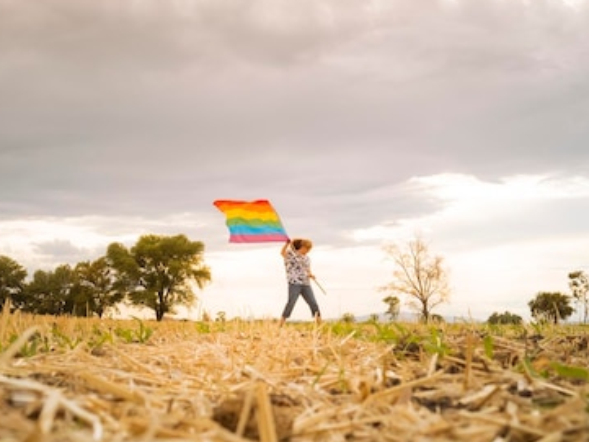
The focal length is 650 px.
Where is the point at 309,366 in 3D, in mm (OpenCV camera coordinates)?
(125, 1243, 5467)

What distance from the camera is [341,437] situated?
3158mm

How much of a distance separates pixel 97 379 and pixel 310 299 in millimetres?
12769

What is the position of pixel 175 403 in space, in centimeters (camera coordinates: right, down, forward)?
(-70, 108, 378)

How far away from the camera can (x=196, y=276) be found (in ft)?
212

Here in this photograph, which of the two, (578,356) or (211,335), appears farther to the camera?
(211,335)

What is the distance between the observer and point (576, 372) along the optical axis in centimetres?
348

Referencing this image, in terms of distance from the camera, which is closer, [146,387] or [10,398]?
[10,398]

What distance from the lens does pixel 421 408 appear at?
142 inches

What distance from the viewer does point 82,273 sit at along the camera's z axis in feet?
198

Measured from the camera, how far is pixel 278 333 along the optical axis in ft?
29.5

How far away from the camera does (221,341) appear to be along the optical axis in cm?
816

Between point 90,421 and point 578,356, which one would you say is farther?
point 578,356

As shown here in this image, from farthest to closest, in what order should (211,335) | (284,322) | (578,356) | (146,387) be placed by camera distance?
1. (284,322)
2. (211,335)
3. (578,356)
4. (146,387)

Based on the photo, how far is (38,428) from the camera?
8.84 ft

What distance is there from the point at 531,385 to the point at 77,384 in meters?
2.87

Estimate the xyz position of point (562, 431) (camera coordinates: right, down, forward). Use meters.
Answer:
(1.22, 0.96, 2.90)

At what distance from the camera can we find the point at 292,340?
7820mm

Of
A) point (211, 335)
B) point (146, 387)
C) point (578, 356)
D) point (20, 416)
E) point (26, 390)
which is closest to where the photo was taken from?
point (20, 416)

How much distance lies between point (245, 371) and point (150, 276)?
60.0 m

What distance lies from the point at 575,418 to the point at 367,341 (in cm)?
400

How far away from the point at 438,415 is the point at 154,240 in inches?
2475

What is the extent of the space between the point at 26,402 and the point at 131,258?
199 feet
